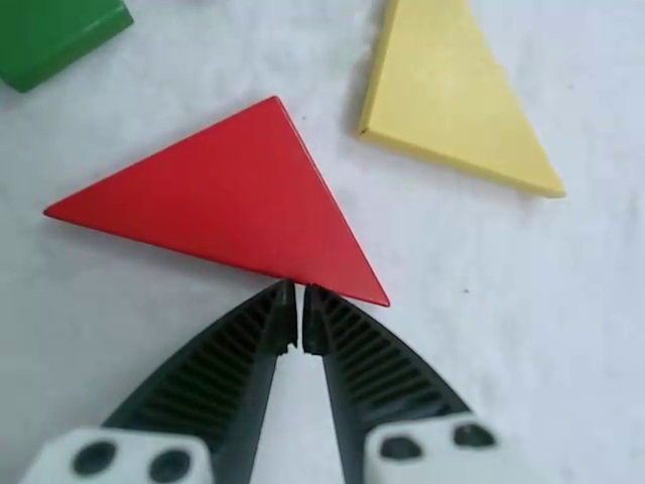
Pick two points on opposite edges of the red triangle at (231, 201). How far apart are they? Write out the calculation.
Actual size ≈ 4.6 cm
Endpoints: (215, 261), (258, 102)
Apparent size = √((258 − 215)² + (261 − 102)²) = 165 px
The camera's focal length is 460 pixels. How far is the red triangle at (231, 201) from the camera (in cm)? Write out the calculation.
Distance from the camera = focal length × actual size / apparent size = 460 × 4.6 / 165 = 12.8 cm
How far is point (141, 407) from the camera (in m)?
0.087
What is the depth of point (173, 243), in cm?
12.2
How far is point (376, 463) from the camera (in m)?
0.070
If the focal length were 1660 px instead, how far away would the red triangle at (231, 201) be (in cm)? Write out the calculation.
Distance from the camera = focal length × actual size / apparent size = 1660 × 4.6 / 165 = 46.3 cm
